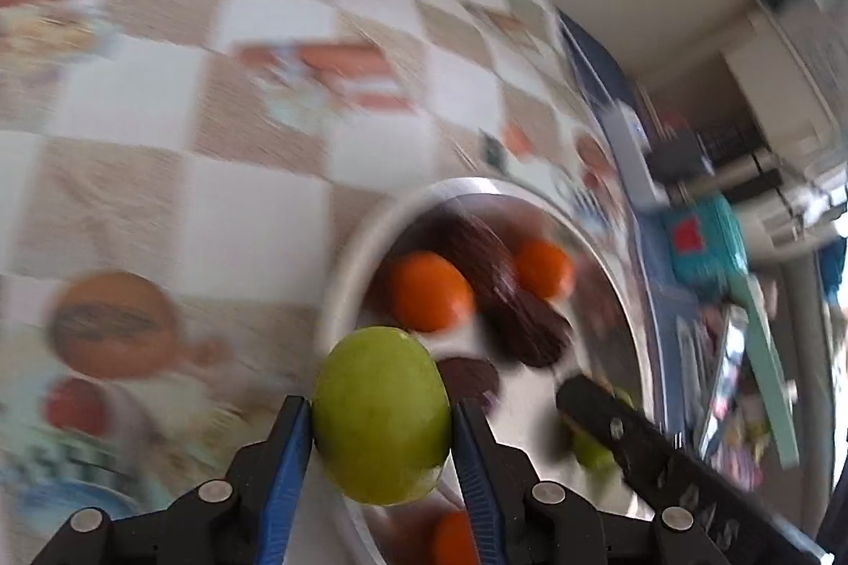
Does the part of the checked cloth near (9, 188) fall inside the left half of the frame?
yes

Suppose a robot must pull the checked cloth near (9, 188), not push it, so it lines up with the image centre. Which side of the checked cloth near (9, 188) should the gripper hold, right or left?
right

